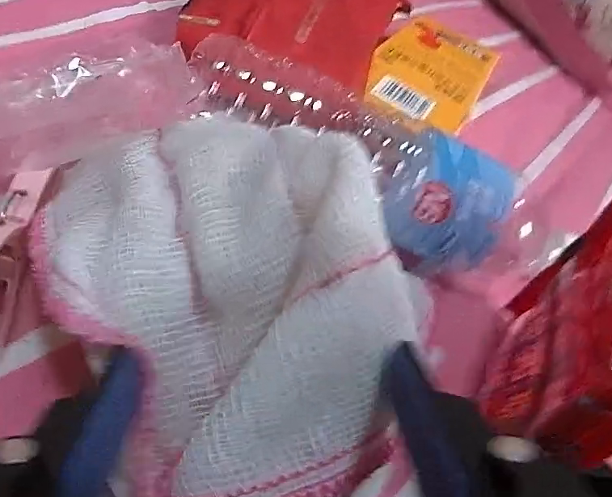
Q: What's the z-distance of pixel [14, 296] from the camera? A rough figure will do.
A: ~165 mm
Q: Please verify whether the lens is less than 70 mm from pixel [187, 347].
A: no
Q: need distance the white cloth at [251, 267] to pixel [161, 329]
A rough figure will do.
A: ~30 mm
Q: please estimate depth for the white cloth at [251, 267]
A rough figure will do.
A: ~132 mm
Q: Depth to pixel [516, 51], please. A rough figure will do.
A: ~496 mm
